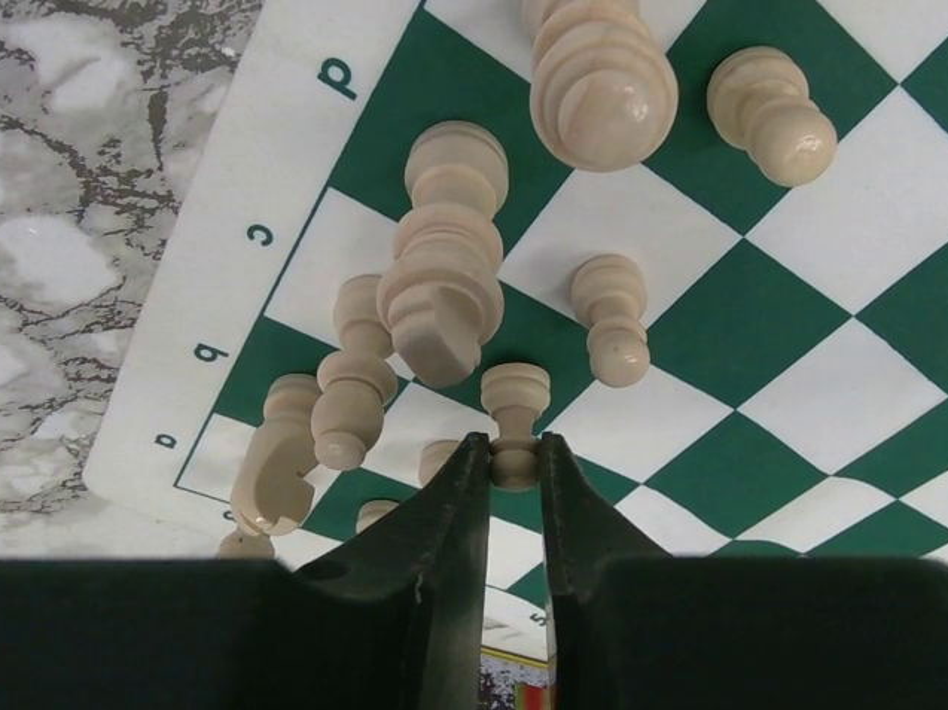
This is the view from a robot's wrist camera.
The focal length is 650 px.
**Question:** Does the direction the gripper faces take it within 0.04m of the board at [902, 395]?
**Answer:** nope

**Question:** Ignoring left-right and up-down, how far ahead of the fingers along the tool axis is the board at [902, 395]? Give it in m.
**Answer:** 0.017m.

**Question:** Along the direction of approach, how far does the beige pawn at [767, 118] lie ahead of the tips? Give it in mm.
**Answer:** 6mm or so.

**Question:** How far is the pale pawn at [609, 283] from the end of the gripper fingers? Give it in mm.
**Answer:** My estimate: 44mm.

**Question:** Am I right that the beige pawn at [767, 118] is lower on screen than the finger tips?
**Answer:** Nope.

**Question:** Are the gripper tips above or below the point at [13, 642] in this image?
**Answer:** The gripper tips appear above the point at [13, 642] in the image.

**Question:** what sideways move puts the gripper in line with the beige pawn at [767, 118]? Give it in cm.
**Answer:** From here, 4.0cm right.

